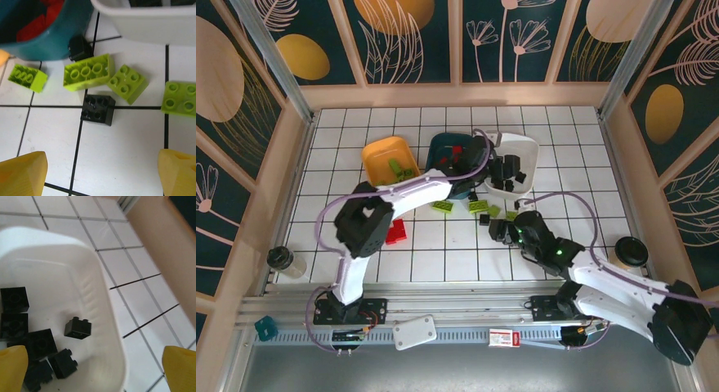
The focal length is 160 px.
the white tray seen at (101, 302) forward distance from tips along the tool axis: 0.159 m
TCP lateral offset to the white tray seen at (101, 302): right 0.012 m
